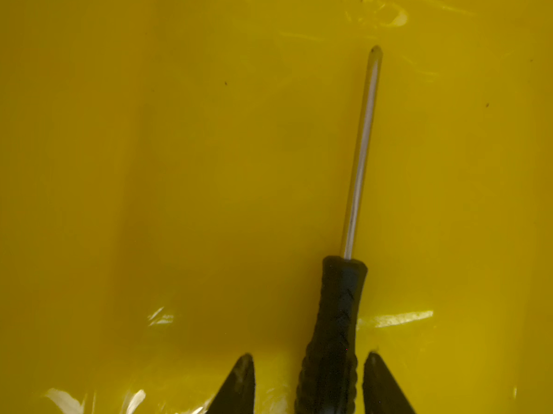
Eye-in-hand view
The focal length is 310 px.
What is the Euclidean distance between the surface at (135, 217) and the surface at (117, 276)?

From the surface at (135, 217) to the surface at (117, 276) it is 1.9 centimeters.

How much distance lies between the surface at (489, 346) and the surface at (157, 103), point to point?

Between the surface at (489, 346) and the surface at (157, 103), the distance is 15.6 centimeters.

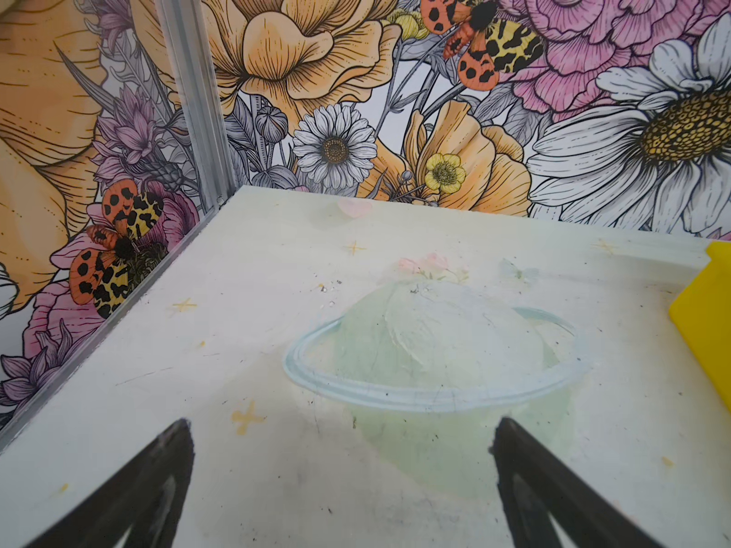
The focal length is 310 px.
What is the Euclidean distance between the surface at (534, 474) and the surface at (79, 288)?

From the surface at (534, 474) to the surface at (79, 288) it is 39.9 centimeters.

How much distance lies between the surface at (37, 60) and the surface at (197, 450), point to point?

Between the surface at (37, 60) and the surface at (197, 450), the distance is 31.7 centimeters.

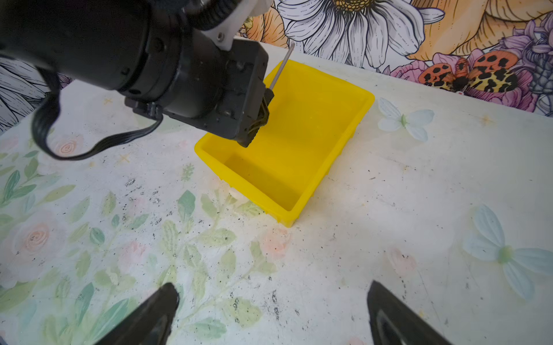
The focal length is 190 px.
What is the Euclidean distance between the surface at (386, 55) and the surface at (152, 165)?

From the surface at (386, 55) to the surface at (152, 165) it is 53.0 centimeters.

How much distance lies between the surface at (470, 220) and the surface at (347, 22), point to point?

Between the surface at (470, 220) and the surface at (347, 22), the distance is 41.3 centimeters.

